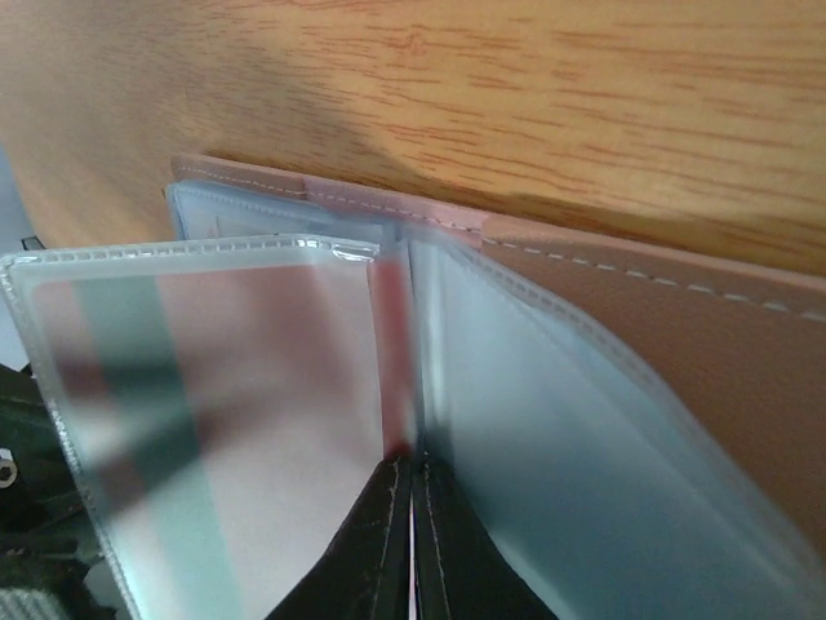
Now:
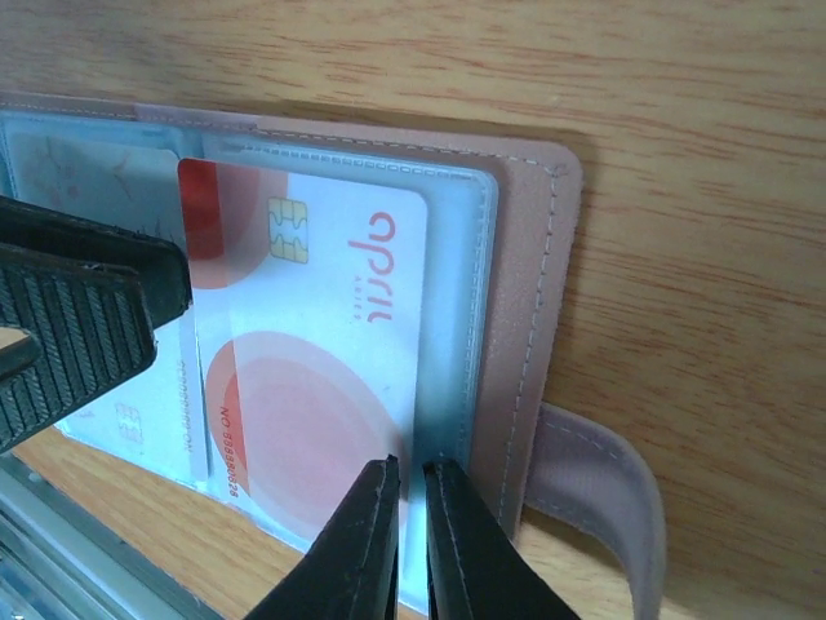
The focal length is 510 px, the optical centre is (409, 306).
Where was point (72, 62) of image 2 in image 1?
[355, 80]
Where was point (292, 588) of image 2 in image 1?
on the gripper
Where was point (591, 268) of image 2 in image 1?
moved
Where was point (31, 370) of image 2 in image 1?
moved
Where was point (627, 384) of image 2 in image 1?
out of view
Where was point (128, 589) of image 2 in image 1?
out of view
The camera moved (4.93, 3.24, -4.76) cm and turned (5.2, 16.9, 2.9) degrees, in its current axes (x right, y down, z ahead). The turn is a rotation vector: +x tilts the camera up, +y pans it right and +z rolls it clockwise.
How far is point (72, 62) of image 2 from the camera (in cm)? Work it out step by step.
Same point in image 1: (355, 80)
Lens distortion: small
With the camera's turn undone = (355, 80) rotated by (-5.2, -16.9, -2.9) degrees = (187, 125)
Disparity in x = 187 − 72 = 115 px
Pixels from centre = 187 − 409 = -222 px
Depth = (focal length × move right − pixels from centre × move ahead) / disparity = (510 × 4.93 − (-222) × (-4.76)) / 115 = (2514.3 − 1056.72) / 115 = 1457.58 / 115 = 12.7 cm
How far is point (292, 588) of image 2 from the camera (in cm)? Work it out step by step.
Same point in image 1: it moves with the camera, so can't triangulate
Depth by eye ≈ 5.4 cm
